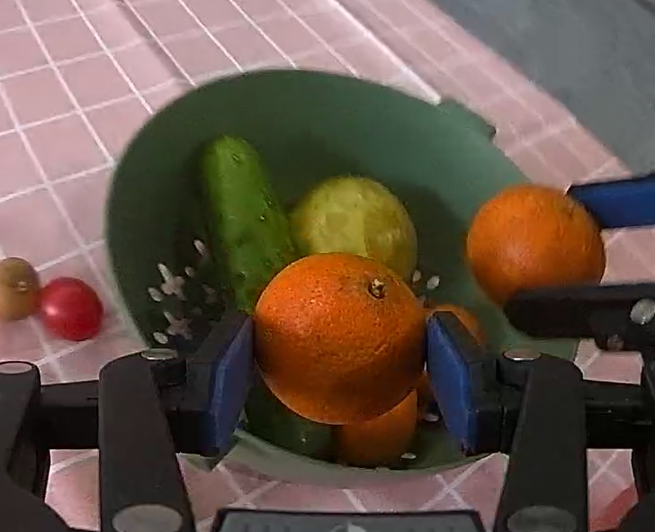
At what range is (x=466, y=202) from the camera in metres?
0.33

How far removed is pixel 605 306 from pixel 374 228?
0.446 feet

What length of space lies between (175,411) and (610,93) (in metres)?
1.47

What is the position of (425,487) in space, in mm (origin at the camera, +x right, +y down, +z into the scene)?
(42, 98, 283)

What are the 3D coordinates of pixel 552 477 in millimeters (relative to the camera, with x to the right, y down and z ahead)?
(25, 25, 72)

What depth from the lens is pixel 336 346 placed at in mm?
144

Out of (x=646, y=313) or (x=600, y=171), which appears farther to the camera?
(x=600, y=171)

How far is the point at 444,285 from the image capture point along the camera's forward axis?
0.34 m

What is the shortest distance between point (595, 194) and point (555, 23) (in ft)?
4.86

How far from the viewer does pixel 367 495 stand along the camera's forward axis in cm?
27.5

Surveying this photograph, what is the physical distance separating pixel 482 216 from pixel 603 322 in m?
0.05

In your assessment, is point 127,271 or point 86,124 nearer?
point 127,271

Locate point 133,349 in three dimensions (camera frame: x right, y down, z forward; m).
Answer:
(-0.085, 0.038, 0.286)

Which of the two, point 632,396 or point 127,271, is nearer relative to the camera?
point 632,396

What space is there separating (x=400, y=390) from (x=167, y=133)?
16.7 centimetres

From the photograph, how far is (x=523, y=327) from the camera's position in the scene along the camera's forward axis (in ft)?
0.61

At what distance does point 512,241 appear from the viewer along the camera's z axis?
0.19 m

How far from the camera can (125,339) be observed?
28.8 cm

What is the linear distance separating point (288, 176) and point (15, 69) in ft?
0.62

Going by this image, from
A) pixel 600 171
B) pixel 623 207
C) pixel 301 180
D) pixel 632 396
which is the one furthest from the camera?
pixel 600 171

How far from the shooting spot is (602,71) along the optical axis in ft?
4.64

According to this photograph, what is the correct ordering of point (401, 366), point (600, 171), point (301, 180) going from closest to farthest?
point (401, 366), point (301, 180), point (600, 171)

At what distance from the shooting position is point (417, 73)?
47.5 centimetres
